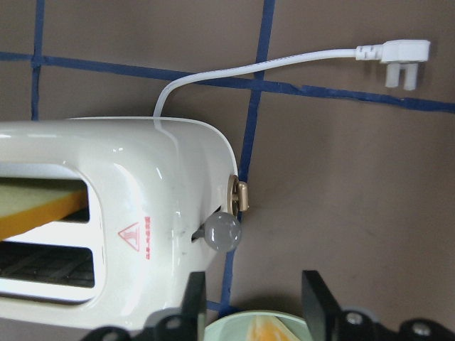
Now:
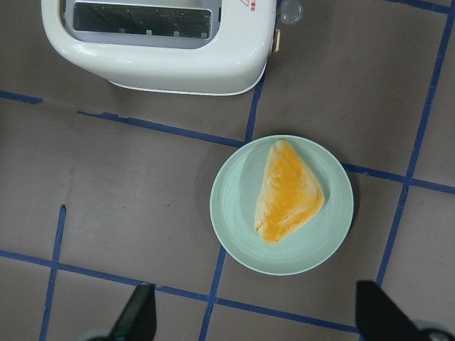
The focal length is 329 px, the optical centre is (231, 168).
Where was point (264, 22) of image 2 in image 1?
[168, 276]
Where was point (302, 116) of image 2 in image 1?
[297, 274]
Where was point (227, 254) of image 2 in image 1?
out of view
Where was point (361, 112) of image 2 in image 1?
[384, 269]
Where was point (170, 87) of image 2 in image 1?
hidden
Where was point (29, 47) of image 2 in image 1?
out of view
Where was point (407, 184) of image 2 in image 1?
out of view
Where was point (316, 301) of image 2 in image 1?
out of view
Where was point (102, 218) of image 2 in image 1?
out of view
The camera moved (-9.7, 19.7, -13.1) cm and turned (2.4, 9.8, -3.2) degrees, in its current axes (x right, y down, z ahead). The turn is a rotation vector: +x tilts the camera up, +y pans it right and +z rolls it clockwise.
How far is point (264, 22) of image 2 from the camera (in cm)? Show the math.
In image 1: (168, 276)
Lens distortion: small
With the camera's turn undone = (168, 276) rotated by (-2.4, -9.8, 3.2) degrees = (99, 292)
Shift in y = 292 − 22 = 270 px
Pixels from centre = 292 − 168 = 124 px
Depth = (focal length × move down − pixels from centre × move ahead) / shift = (329 × 19.7 − 124 × (-13.1)) / 270 = (6481.3 − (-1624.4)) / 270 = 8105.7 / 270 = 30.0 cm
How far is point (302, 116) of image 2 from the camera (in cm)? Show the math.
In image 1: (297, 274)
Lens distortion: small
With the camera's turn undone = (297, 274) rotated by (-2.4, -9.8, 3.2) degrees = (234, 289)
Shift in y = 289 − 116 = 173 px
Pixels from centre = 289 − 168 = 121 px
Depth = (focal length × move down − pixels from centre × move ahead) / shift = (329 × 19.7 − 121 × (-13.1)) / 173 = (6481.3 − (-1585.1)) / 173 = 8066.4 / 173 = 46.6 cm
